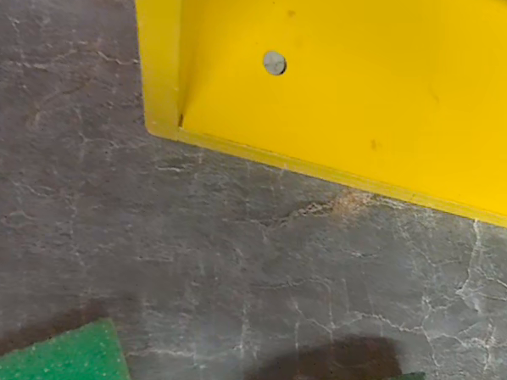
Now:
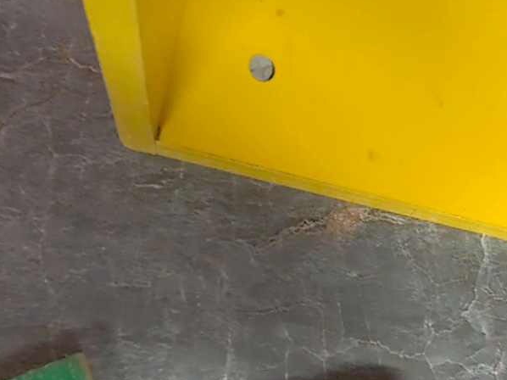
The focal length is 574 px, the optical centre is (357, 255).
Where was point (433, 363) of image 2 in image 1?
[430, 336]
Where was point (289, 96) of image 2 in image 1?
[300, 89]
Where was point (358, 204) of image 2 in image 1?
[361, 190]
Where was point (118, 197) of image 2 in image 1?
[142, 178]
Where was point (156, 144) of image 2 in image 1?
[179, 131]
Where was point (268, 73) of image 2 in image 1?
[280, 68]
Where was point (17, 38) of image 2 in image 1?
[50, 32]
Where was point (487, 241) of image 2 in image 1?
[479, 226]
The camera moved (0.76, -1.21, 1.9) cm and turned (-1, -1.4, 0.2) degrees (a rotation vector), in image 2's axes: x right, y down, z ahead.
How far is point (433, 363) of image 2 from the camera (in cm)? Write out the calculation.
Same point in image 1: (430, 336)
Lens distortion: small, but non-square pixels can throw off triangulation
Depth ≈ 22.8 cm
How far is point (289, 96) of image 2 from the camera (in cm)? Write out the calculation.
Same point in image 1: (300, 89)
Lens distortion: small, but non-square pixels can throw off triangulation
Depth ≈ 21.6 cm
